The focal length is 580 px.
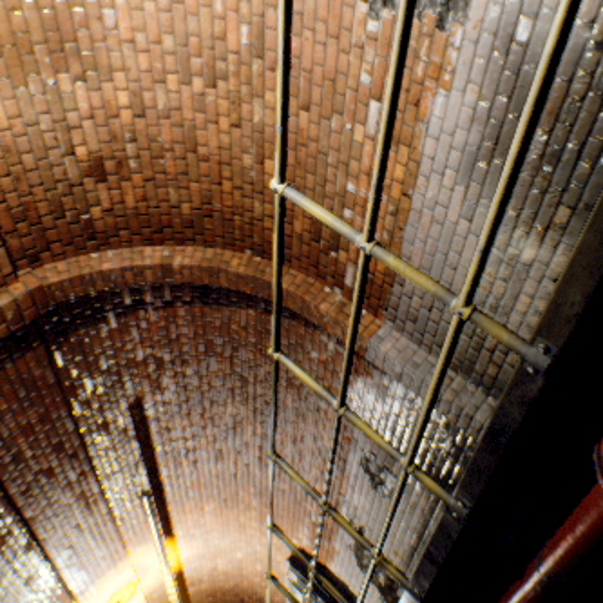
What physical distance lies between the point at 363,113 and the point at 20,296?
3.23 m

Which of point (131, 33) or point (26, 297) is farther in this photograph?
point (26, 297)

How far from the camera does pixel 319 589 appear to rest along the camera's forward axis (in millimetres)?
9745

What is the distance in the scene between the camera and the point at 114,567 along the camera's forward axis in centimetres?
992

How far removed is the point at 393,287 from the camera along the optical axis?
466cm

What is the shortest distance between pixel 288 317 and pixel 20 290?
236 cm

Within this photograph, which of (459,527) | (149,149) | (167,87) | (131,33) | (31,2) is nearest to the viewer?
(459,527)

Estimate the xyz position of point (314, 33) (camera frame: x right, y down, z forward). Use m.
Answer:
(0.09, -1.77, 3.57)

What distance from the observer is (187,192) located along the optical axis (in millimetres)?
5027

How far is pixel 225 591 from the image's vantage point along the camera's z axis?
1322cm

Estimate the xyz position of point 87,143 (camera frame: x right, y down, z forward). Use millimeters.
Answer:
(-1646, -1257, 4552)

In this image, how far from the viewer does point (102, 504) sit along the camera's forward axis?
8476 millimetres

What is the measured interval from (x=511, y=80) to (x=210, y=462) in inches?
286

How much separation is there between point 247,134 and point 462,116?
1.84 meters

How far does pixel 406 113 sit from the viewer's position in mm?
3526

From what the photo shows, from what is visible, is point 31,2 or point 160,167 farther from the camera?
point 160,167

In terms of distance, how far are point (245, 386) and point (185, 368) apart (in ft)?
2.40

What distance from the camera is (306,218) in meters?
4.83

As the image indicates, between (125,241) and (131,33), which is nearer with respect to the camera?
(131,33)

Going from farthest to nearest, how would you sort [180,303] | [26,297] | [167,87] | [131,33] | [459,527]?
[180,303]
[26,297]
[167,87]
[131,33]
[459,527]

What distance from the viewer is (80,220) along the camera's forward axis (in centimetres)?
510

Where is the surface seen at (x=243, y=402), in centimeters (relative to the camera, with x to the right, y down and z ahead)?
(-66, 116, 755)

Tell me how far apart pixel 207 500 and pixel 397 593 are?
3.22 metres
